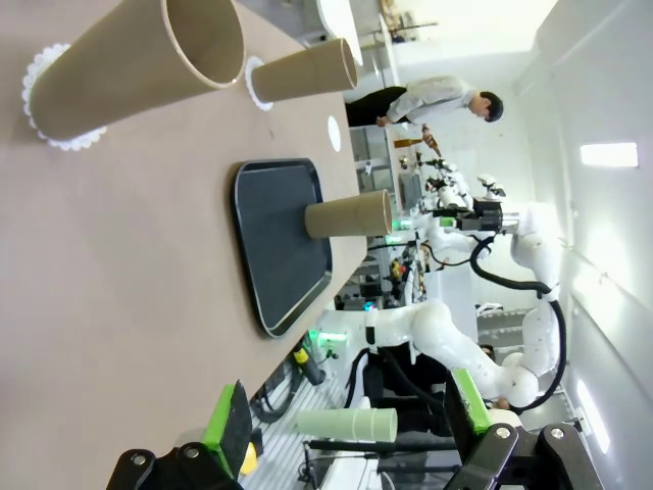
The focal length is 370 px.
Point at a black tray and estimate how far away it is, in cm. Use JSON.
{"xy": [287, 264], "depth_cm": 61.8}
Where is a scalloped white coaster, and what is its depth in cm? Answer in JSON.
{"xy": [51, 53], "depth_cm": 21.7}
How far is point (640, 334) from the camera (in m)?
1.98
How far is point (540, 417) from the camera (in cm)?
327.8
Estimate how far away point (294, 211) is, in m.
0.67
